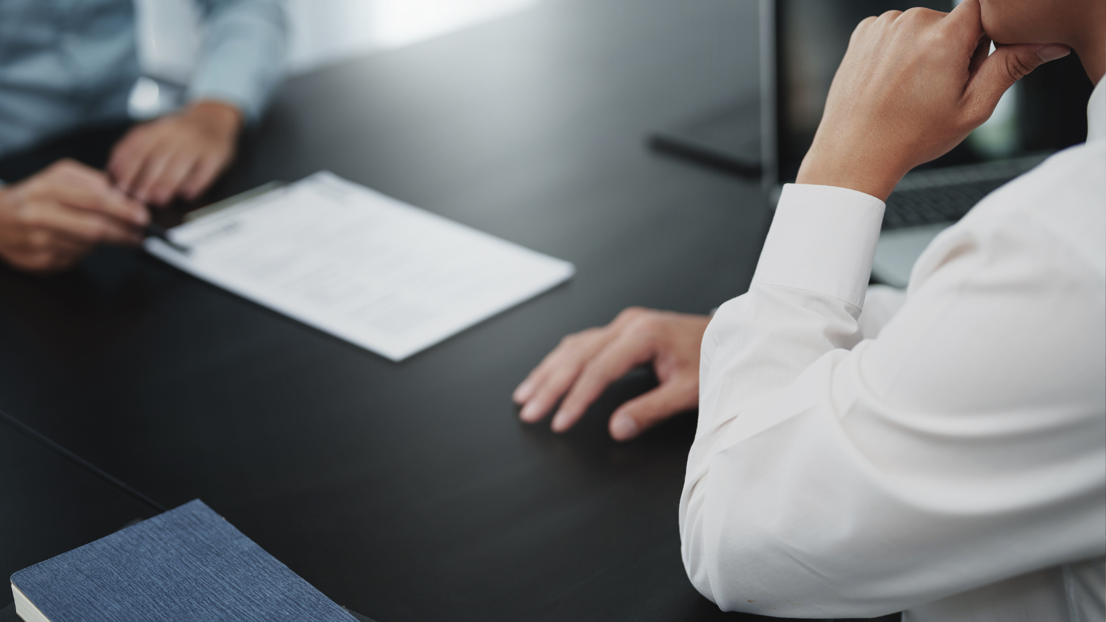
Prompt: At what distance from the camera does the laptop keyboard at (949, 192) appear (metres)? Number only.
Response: 1.111

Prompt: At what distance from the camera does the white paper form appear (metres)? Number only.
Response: 1.018

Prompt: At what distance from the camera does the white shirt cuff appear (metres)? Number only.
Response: 0.682

